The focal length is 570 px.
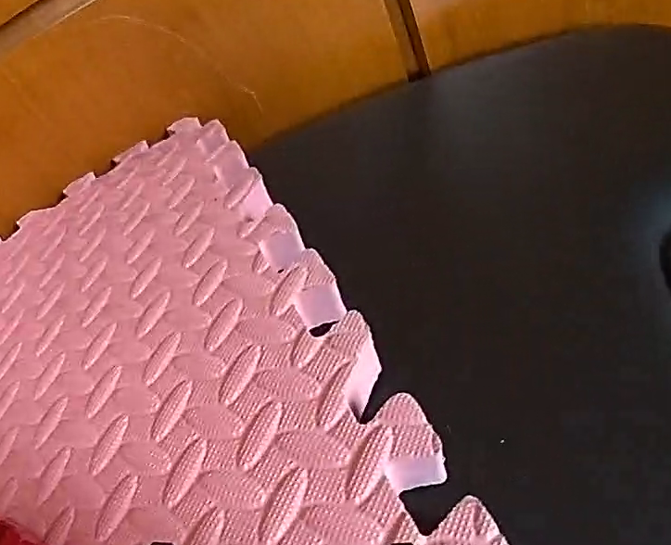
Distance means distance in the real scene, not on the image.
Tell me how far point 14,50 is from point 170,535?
349 mm

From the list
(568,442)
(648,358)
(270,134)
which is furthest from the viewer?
(270,134)

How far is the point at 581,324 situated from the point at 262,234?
0.521ft

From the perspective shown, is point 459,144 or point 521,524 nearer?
point 521,524

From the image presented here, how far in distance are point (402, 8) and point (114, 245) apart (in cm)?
30.0

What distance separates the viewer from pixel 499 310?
0.795 ft

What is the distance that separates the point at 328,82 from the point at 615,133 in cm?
23.1

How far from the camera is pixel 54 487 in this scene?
0.212 metres

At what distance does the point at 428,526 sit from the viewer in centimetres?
16.5

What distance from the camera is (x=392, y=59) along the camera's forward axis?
464 mm

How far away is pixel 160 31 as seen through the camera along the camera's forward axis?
382 mm

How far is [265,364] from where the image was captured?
227 millimetres

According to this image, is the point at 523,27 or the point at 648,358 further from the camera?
the point at 523,27

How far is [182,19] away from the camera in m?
0.383

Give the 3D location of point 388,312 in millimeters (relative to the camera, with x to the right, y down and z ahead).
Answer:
(23, 17, 248)

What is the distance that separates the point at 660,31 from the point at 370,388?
0.425 m

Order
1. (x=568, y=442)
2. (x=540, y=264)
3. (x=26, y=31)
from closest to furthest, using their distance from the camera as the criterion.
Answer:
(x=568, y=442) → (x=540, y=264) → (x=26, y=31)

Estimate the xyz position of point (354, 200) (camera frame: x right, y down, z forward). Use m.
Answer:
(0.011, -0.041, 0.324)

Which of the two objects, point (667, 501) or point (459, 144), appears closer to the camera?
point (667, 501)

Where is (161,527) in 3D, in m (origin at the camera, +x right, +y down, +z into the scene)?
(-0.063, 0.091, 0.185)

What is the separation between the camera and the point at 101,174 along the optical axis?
424mm

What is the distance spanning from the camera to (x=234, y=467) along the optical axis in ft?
0.643

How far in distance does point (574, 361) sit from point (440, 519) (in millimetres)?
93
